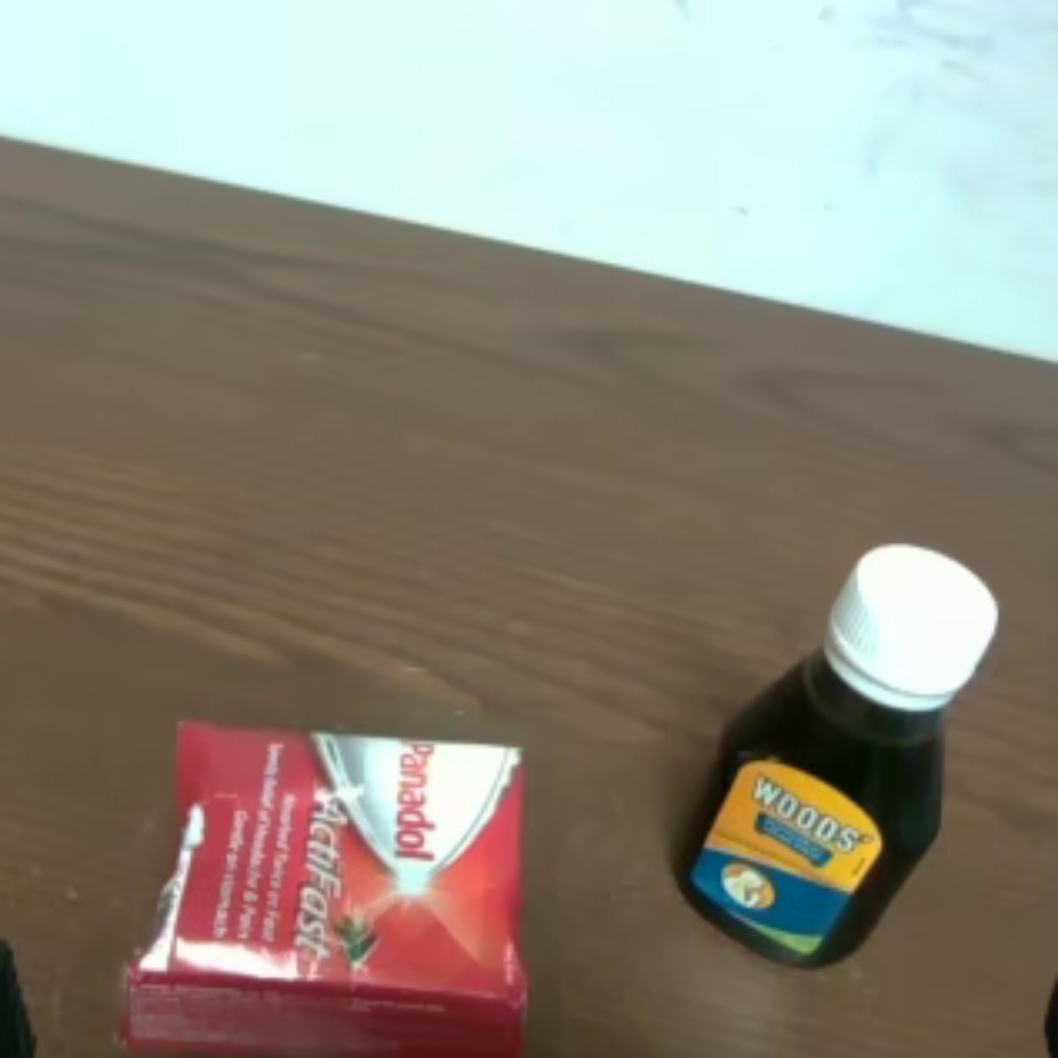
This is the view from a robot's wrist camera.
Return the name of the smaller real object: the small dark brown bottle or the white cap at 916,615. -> The white cap
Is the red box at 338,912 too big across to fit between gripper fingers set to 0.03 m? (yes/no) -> Yes
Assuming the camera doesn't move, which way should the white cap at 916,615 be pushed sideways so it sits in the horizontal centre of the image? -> Left
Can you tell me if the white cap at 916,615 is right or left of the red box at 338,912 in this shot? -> Right
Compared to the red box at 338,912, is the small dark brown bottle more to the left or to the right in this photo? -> Right
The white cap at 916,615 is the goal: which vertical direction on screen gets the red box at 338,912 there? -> Up
